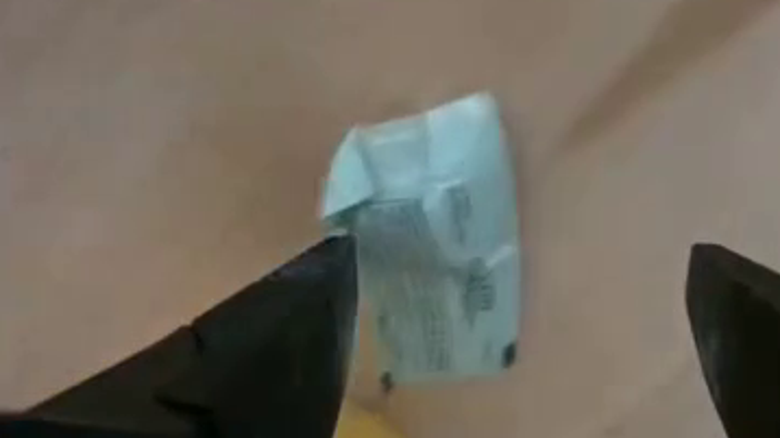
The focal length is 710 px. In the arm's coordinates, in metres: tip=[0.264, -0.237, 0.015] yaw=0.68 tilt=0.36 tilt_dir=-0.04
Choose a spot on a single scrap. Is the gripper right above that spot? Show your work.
Single scrap: at (430, 249)
Going straight down, the gripper lands at: (505, 223)
Error right in the picture ≈ -0.013 m
Error up in the picture ≈ -0.002 m
Picture right, in the arm's axes = (cos(yaw), sin(yaw)) = (cos(0.68), sin(0.68)) = (0.778, 0.629)
Picture up, in the arm's axes = (-sin(yaw), cos(yaw)) = (-0.629, 0.778)
Move = error right × picture right + error up × picture up = -0.013 × (0.778, 0.629) + (-0.002) × (-0.629, 0.778) = (-0.009, -0.010) m
New position = tip + move = (0.264, -0.237) + (-0.009, -0.010) = (0.255, -0.247) m
Distance to move = √((-0.009)² + (-0.010)²) = 0.013 m
Lined up (within 0.02 m)? 0.013 < 0.02, so yes
